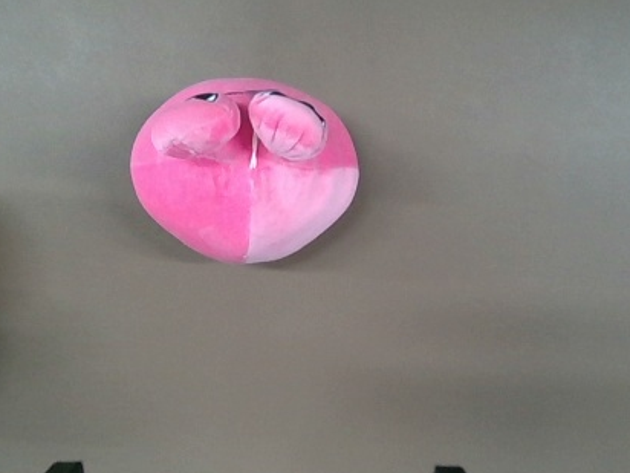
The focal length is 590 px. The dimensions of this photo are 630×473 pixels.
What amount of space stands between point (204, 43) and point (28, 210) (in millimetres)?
233

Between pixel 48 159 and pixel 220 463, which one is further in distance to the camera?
pixel 220 463

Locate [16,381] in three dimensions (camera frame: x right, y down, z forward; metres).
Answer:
(-0.307, 0.149, 0.593)

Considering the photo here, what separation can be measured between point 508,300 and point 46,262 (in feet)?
1.51

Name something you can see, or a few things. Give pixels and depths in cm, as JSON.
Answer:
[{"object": "toy", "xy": [248, 179], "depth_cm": 42.7}]

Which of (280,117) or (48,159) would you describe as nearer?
(280,117)

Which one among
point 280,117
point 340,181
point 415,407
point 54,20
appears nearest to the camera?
point 280,117

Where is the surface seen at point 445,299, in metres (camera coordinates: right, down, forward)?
(0.131, 0.063, 0.593)

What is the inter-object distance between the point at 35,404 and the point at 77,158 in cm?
25.9

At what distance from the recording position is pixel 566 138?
1.879 feet

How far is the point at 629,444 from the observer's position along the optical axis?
2.040 ft

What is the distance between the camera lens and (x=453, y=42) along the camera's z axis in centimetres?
55.6

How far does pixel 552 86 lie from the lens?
56.5 cm

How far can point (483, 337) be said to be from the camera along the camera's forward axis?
0.60 meters

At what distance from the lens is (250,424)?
0.61 meters

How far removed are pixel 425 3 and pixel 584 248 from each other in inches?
11.10

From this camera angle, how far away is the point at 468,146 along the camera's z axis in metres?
0.57

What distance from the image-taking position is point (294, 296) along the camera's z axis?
0.59 meters
